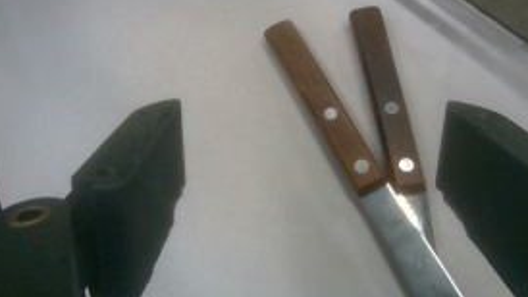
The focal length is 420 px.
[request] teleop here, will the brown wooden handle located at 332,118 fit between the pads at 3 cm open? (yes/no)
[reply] Yes
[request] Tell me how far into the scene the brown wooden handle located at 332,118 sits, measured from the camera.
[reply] The brown wooden handle located at 332,118 sits about 18.2 cm away.
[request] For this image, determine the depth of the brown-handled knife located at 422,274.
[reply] I'd estimate 14.9 cm.
